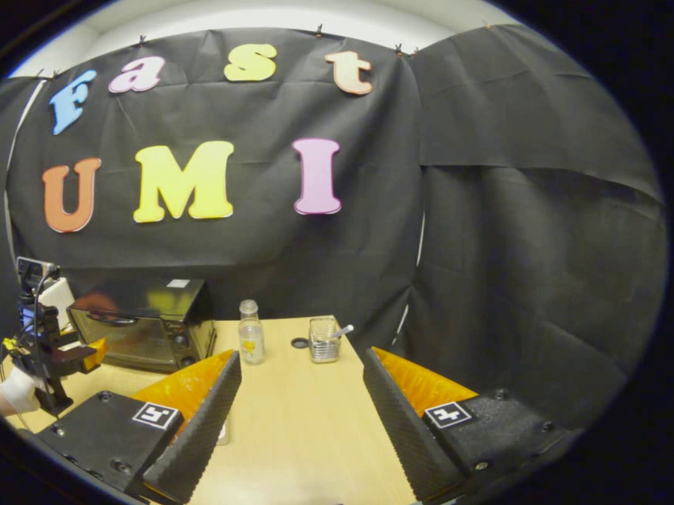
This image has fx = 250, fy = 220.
Prompt: Of the two, point [102, 292] and point [300, 266], which is closest to the camera?
Response: I'd say point [102, 292].

Prompt: Need depth of point [413, 185] from the camera. Answer in inches.
Response: 36.0 in or so.

Prompt: Along the viewing direction, how far away is point [316, 344]? Answer in inches.
Response: 22.0 in, roughly.

Prompt: Would you say point [291, 272] or point [496, 181] is farther from the camera?
Response: Point [291, 272], I'd say.

Prompt: is point [400, 108] further away than 70 in from cam
Return a boolean.
Response: False

